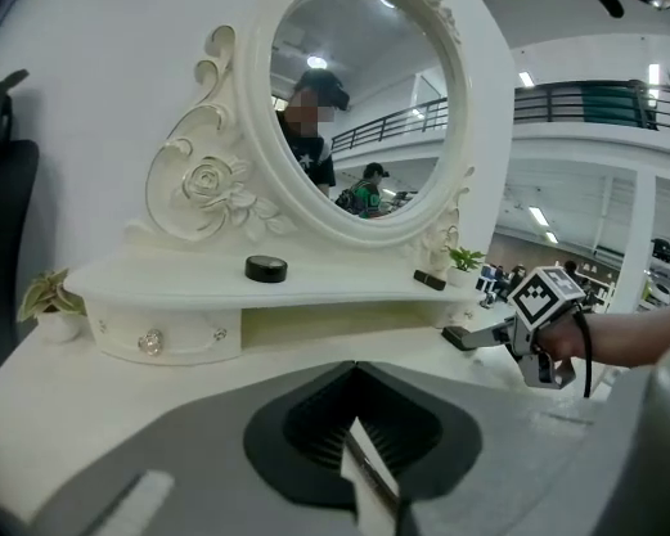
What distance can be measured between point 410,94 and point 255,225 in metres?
5.061

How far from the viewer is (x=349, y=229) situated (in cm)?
32.2

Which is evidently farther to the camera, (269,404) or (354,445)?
(354,445)

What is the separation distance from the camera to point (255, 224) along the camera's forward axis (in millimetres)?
269

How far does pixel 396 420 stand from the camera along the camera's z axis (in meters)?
0.069

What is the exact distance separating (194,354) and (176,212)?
17.7cm

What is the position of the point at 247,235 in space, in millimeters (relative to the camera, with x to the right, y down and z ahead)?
(-127, -46, 269)

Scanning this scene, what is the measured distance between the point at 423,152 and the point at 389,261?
3.644 meters

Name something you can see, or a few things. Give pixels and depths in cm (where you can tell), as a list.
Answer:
- potted plant [463,255]: 40.7 cm
- small dark tube [428,279]: 36.5 cm
- round black compact [265,270]: 21.1 cm
- white worktop [93,378]
- shelf [170,279]: 16.0 cm
- oval mirror [355,89]

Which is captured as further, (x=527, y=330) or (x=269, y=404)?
(x=527, y=330)

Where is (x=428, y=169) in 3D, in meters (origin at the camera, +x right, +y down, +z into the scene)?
(1.793, -1.935, 3.262)

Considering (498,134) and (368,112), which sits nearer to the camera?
(498,134)

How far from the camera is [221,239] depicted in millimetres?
255

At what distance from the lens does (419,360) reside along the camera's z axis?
27.1 centimetres

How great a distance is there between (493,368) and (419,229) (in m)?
0.318

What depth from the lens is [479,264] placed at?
16.04 inches

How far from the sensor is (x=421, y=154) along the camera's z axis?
3039 mm

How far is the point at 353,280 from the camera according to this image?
0.300 m
